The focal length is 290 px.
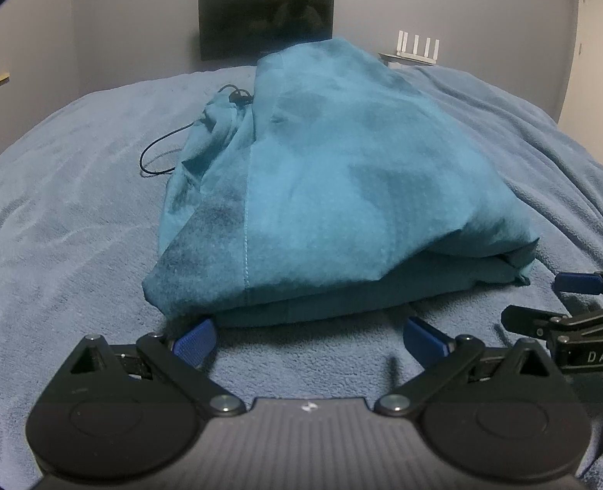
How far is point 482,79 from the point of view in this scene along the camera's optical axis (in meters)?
1.438

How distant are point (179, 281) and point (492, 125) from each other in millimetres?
689

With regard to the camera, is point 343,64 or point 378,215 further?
point 343,64

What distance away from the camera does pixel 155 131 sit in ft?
1.329

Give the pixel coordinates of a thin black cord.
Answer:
(154, 143)

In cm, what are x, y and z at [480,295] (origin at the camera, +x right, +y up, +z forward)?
(14.3, -4.0, 19.5)

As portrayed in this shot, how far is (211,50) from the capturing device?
1.361 m

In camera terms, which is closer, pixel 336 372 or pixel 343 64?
pixel 336 372

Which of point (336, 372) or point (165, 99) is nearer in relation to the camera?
point (336, 372)

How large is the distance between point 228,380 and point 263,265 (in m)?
0.070

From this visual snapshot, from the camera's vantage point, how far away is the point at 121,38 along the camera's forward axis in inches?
51.14

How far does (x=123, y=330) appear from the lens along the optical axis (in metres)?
0.153

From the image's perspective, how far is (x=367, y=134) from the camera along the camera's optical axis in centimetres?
21.2

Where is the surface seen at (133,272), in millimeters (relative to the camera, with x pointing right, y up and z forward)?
(-126, -20, 189)

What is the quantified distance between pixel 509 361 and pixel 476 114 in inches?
27.81

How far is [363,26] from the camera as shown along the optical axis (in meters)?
1.331

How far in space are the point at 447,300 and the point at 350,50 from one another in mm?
398

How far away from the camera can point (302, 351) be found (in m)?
0.165
